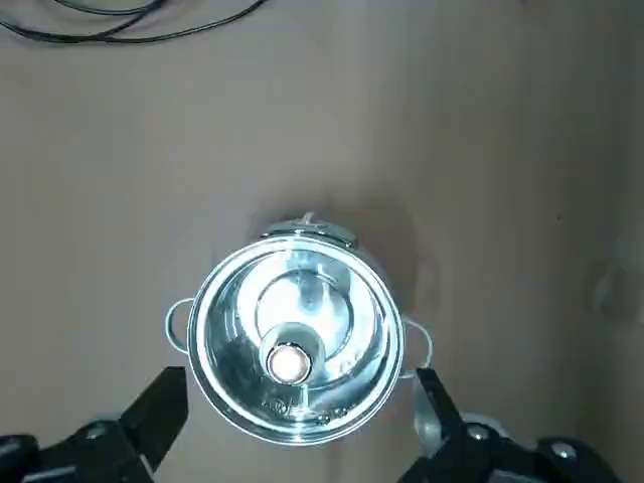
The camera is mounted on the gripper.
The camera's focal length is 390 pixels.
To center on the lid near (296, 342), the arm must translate left.
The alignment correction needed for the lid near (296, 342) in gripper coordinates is 2.4 cm to the left and 8.0 cm down.
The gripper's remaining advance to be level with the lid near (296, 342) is 24.0 cm.
